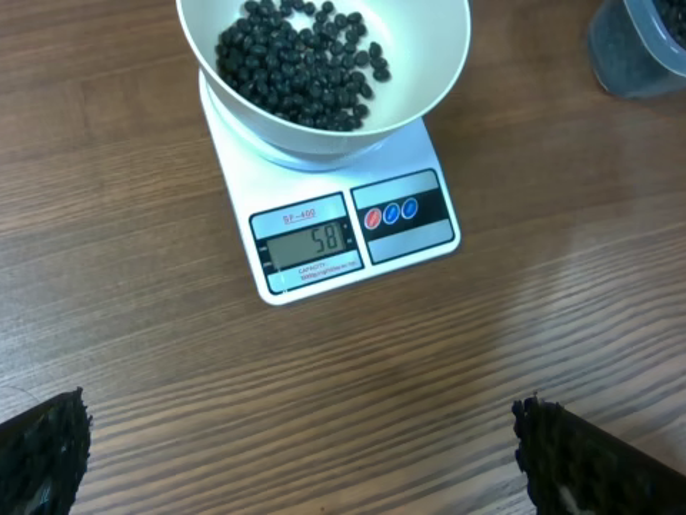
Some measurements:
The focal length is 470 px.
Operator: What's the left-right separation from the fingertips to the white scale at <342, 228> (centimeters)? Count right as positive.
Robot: 1.9
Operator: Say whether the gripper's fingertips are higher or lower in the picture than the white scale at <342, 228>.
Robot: lower
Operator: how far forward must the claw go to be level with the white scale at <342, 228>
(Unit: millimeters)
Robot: 224
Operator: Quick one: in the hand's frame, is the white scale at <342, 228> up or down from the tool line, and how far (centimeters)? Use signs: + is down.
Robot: 4.9
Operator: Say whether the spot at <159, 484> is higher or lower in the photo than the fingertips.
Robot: lower
